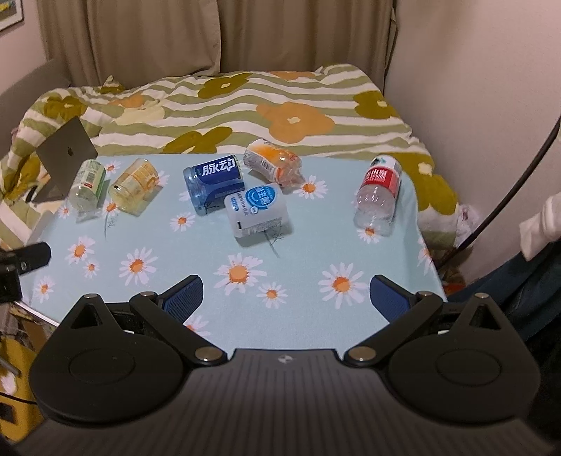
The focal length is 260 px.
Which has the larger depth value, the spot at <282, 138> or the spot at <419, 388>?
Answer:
The spot at <282, 138>.
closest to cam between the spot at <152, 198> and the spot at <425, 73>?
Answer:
The spot at <152, 198>.
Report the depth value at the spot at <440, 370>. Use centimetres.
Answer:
4.4 cm.
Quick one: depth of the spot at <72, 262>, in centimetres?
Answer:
32.6 cm.
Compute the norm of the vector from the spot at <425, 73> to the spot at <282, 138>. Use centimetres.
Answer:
72.8 cm.
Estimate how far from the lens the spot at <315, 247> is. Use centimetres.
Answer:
36.3 cm.
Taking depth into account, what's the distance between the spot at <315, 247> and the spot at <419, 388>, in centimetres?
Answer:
32.3 cm.
